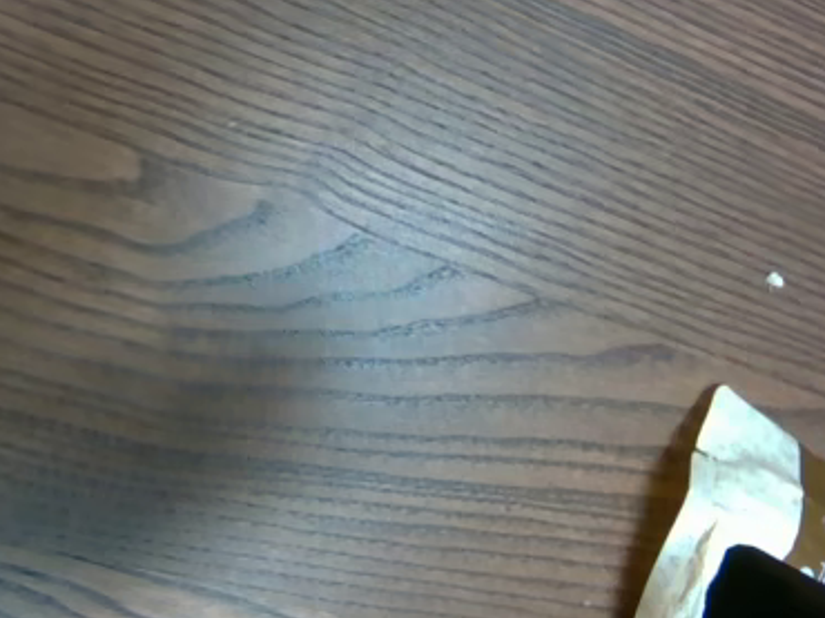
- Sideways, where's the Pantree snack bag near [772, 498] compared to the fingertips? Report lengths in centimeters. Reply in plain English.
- The horizontal offset in the image from the tool tip to the Pantree snack bag near [772, 498] is 16.6 cm to the right.
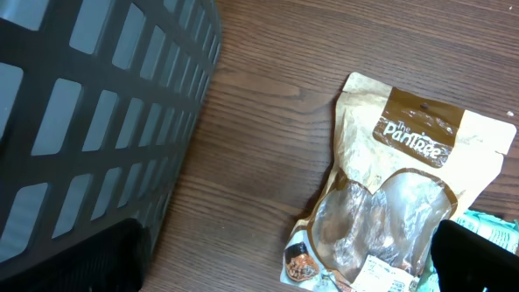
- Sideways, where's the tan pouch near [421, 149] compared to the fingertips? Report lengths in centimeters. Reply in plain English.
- The horizontal offset in the image from the tool tip to the tan pouch near [421, 149] is 13.5 cm to the right.
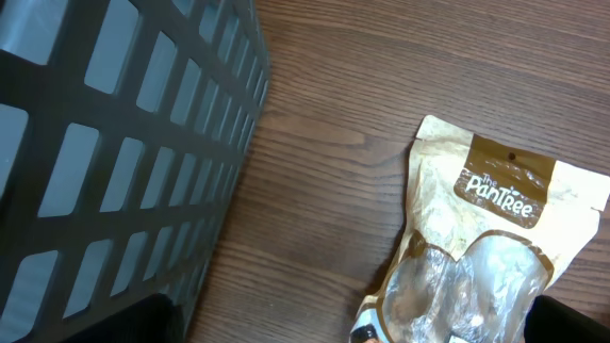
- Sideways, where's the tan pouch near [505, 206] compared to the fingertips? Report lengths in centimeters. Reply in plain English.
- The horizontal offset in the image from the tool tip to the tan pouch near [505, 206] is 13.0 cm to the right.
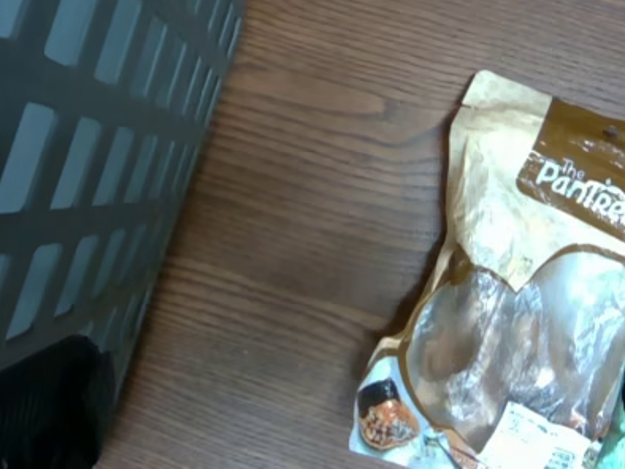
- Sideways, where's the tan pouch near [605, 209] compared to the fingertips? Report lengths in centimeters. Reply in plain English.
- The horizontal offset in the image from the tool tip to the tan pouch near [605, 209] is 13.5 cm to the right.
